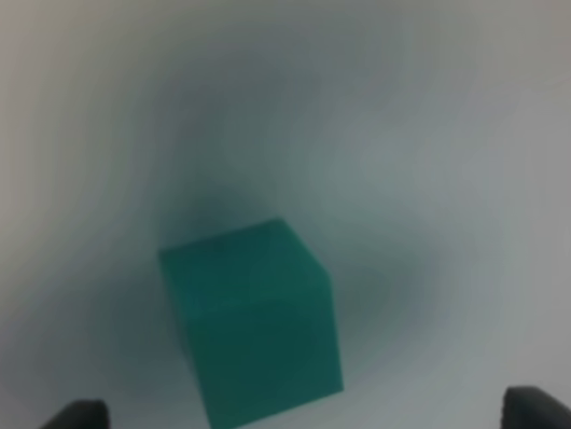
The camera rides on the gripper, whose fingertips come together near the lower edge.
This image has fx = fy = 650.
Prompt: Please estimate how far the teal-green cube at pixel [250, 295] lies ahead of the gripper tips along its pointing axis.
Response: Looks like 6 centimeters.

